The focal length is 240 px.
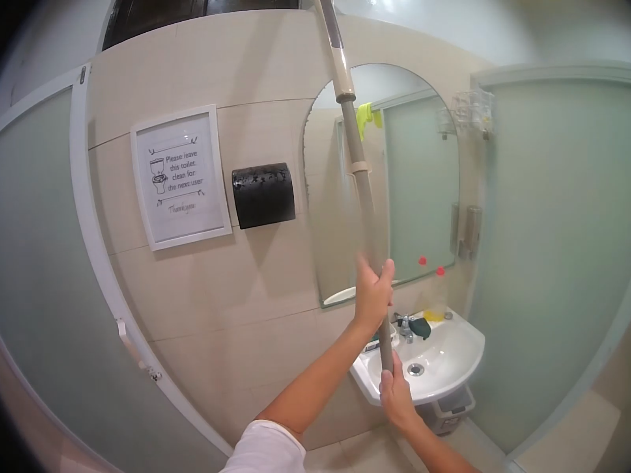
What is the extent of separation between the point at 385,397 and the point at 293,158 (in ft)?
1.866

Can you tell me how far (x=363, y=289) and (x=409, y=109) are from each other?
105.7 centimetres

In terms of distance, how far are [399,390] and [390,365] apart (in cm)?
5.3

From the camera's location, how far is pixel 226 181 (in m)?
0.558

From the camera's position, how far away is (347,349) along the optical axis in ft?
1.109

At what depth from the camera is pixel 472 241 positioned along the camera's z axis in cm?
81.1

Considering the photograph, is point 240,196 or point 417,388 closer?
point 240,196

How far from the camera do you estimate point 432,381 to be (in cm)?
69.9

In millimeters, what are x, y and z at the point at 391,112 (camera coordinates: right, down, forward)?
(435, -736, 1248)

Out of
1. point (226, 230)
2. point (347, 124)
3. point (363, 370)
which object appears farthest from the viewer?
point (363, 370)

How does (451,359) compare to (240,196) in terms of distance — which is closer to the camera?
(240,196)

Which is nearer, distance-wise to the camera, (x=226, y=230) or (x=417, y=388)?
(x=226, y=230)

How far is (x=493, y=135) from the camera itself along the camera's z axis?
67.0 cm

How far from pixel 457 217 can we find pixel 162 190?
985 mm

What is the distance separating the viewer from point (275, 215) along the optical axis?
1.626 ft

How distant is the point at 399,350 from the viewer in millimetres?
788

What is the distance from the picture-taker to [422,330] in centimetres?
79.4

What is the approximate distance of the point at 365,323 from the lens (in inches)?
13.62

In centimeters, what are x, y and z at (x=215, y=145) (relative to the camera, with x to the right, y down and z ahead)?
(-24.6, -21.9, 52.6)

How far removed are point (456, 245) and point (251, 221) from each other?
0.784m

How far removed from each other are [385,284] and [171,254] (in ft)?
1.763

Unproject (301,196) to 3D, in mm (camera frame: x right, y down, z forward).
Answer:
(-38, -103, 624)

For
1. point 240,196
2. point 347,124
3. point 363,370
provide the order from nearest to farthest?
point 347,124 < point 240,196 < point 363,370
